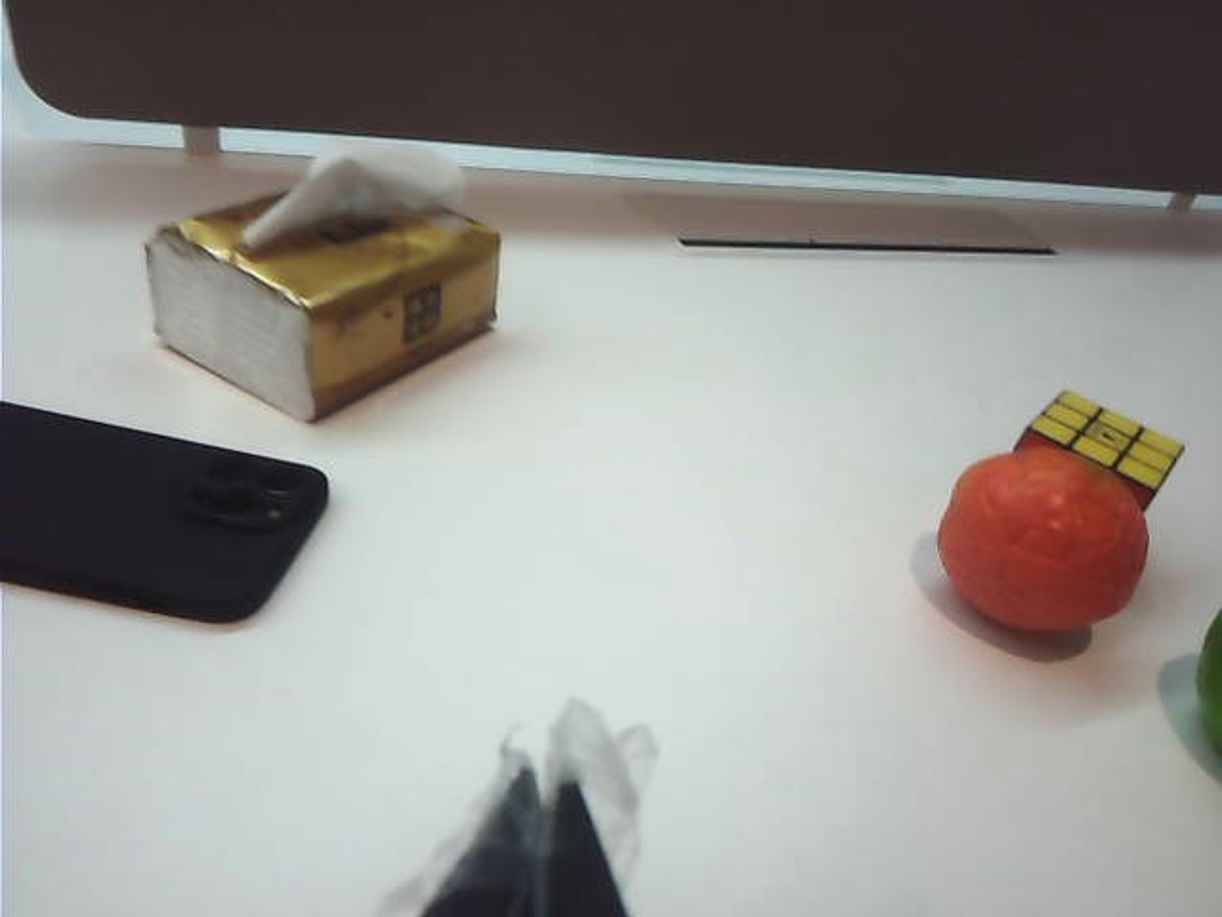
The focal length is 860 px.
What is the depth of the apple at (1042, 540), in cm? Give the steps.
Real size ≈ 6.9 cm
Edges: (1006, 623), (1080, 457)
Size in the image = √((1080 - 1006)² + (623 - 457)²) = 182 px
Distance = focal length · real size / size in the image = 860 · 6.9 / 182 = 32.6 cm
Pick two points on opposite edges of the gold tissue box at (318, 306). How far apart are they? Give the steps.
Real size ≈ 9.3 cm
Edges: (309, 419), (326, 225)
Size in the image = √((326 - 309)² + (419 - 225)²) = 195 px
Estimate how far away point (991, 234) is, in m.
0.789
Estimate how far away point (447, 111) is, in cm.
63.9
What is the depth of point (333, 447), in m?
0.373
